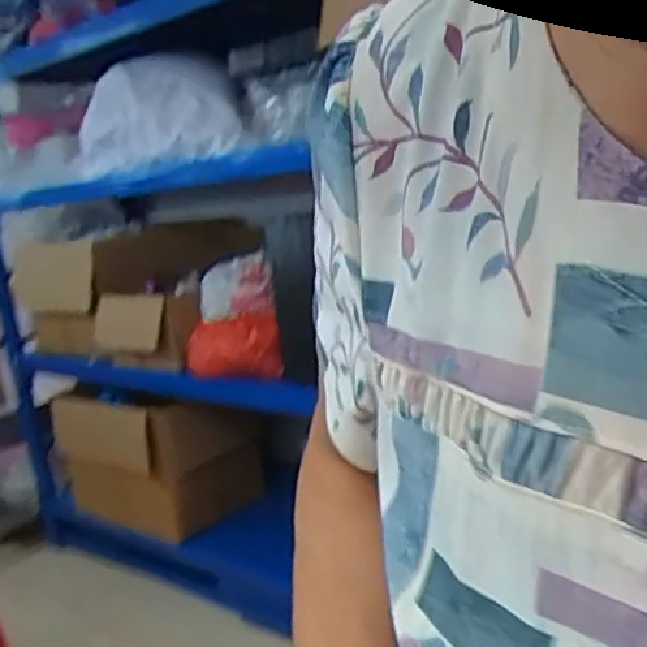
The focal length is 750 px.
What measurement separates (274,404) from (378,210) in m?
1.877

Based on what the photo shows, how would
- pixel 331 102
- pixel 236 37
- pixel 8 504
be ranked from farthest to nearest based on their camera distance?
pixel 8 504 → pixel 236 37 → pixel 331 102

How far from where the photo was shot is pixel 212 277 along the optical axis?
1.706 metres

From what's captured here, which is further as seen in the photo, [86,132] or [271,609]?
[271,609]

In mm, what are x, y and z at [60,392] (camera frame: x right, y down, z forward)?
(-819, 215, 2343)

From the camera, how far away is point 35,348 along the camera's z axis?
220.7cm

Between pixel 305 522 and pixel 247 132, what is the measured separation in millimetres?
1297

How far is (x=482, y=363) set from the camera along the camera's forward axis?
21.4 centimetres

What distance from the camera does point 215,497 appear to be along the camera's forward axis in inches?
77.52

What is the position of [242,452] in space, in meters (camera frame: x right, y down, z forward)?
(-0.218, 0.348, 2.028)

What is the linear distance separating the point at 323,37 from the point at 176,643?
151.1cm

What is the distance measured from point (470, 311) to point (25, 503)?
2696mm

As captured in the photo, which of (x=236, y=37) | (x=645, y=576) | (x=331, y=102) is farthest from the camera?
(x=236, y=37)

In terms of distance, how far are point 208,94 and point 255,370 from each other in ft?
2.001

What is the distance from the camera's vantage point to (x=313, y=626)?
0.420 meters

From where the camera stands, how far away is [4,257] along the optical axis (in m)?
2.054

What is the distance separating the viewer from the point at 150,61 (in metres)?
1.597

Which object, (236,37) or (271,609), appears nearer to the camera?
(236,37)

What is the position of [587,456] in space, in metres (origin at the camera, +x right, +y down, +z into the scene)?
(0.063, 0.031, 0.178)

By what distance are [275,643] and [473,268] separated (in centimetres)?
204.7

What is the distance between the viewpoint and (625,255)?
0.549 feet

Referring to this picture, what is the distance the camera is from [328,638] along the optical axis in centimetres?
41.0

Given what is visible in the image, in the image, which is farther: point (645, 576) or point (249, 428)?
point (249, 428)
